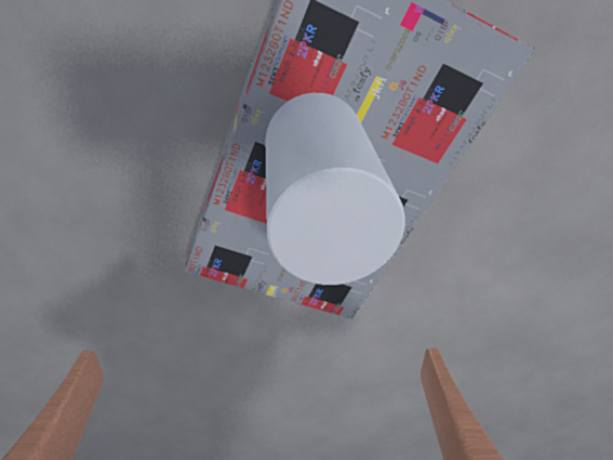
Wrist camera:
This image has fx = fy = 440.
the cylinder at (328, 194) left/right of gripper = Right.
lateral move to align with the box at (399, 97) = 0.06 m right.
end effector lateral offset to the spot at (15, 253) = 0.16 m left.
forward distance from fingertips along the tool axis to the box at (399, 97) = 0.10 m.
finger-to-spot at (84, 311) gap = 0.22 m.
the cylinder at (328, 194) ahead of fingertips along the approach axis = 0.03 m.
